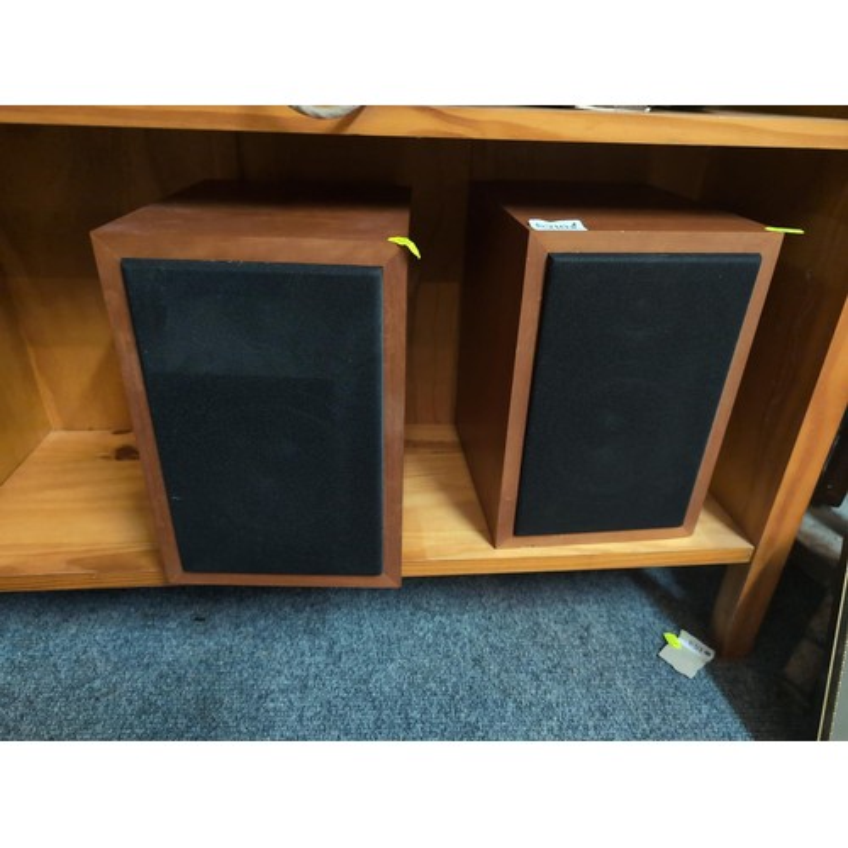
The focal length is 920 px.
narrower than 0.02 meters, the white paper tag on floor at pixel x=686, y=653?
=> no
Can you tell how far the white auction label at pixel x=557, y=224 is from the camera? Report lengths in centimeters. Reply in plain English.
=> The white auction label at pixel x=557, y=224 appears at a camera distance of 74.6 centimeters.
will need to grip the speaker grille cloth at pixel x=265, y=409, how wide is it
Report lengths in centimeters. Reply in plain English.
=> The physical width of the speaker grille cloth at pixel x=265, y=409 comes out to 18.9 centimeters.
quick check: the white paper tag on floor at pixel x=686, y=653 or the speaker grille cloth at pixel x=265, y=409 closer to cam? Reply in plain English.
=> The nearer to the camera, of the white paper tag on floor at pixel x=686, y=653 and the speaker grille cloth at pixel x=265, y=409, is the speaker grille cloth.
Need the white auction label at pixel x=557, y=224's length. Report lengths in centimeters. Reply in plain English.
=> The real-world length of the white auction label at pixel x=557, y=224 comes to approximately 4.7 centimeters.
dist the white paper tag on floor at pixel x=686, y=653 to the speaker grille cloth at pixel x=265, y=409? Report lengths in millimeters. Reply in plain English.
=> Between the white paper tag on floor at pixel x=686, y=653 and the speaker grille cloth at pixel x=265, y=409, the distance is 492 millimeters.
